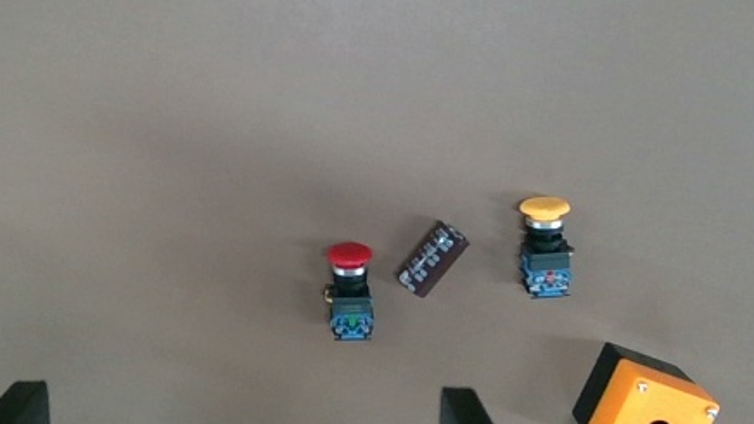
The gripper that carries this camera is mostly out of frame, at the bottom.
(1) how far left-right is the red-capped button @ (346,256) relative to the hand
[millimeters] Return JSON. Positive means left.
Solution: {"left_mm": -57}
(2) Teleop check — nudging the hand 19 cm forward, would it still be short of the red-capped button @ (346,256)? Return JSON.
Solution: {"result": true}
